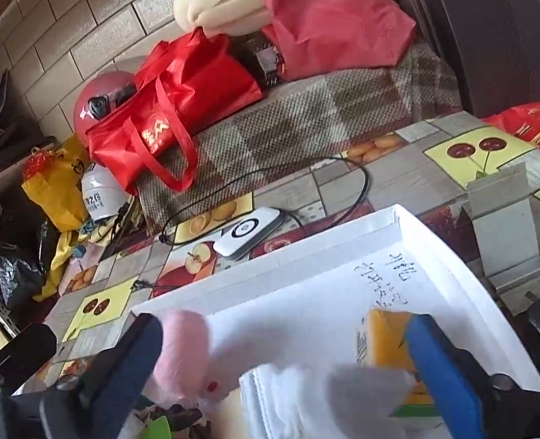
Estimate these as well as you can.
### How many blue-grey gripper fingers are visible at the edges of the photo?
Two blue-grey gripper fingers are visible.

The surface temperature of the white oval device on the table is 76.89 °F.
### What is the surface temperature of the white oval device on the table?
The surface temperature of the white oval device is 76.89 °F.

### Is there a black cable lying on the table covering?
Yes, there is.

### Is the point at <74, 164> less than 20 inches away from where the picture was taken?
No

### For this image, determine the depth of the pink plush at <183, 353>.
~8.4 inches

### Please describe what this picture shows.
The picture shows a gripper above a white tray holding a pink item, a white item and a yellow-orange item, on a table with a fruit-patterned covering, with red bags and a checked cloth in the background.

